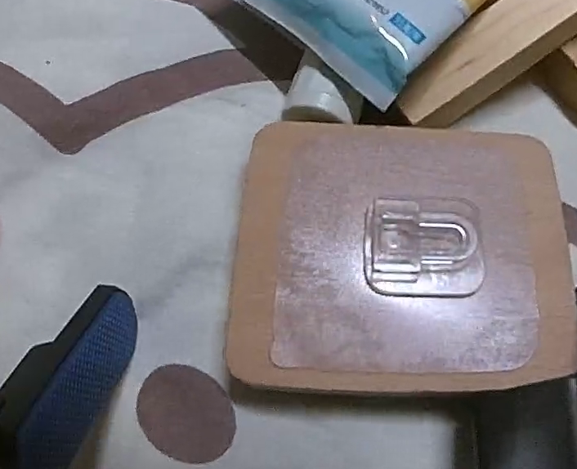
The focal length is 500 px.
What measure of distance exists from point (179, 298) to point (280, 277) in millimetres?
27

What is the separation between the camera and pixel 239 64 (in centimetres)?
13.6

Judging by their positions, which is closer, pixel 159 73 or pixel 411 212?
pixel 411 212

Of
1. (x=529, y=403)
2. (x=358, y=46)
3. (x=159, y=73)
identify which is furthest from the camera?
(x=159, y=73)

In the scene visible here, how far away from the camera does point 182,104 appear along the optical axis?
0.13m

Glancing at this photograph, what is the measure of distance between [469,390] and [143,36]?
0.416 feet

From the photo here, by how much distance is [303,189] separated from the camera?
0.11 m

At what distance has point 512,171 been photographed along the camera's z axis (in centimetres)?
10.4

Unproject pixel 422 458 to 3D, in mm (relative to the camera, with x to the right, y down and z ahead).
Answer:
(28, 50, 100)

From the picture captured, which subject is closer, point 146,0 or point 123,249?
point 123,249

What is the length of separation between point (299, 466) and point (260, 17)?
0.370 feet

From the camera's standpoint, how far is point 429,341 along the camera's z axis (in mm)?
94

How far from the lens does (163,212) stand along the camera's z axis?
12.2 centimetres

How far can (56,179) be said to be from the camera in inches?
4.82

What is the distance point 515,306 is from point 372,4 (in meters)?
0.08

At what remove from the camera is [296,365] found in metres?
0.10

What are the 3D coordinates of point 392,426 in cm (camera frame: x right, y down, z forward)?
(2.2, 4.3, 10.3)

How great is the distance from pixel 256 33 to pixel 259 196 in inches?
2.28

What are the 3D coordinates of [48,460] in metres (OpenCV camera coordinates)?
(-0.044, 0.042, 0.077)

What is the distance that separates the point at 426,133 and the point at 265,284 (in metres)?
0.05

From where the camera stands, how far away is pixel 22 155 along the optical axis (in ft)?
0.40

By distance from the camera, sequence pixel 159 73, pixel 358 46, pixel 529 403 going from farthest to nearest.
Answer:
pixel 159 73, pixel 358 46, pixel 529 403

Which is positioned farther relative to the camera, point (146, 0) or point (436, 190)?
point (146, 0)
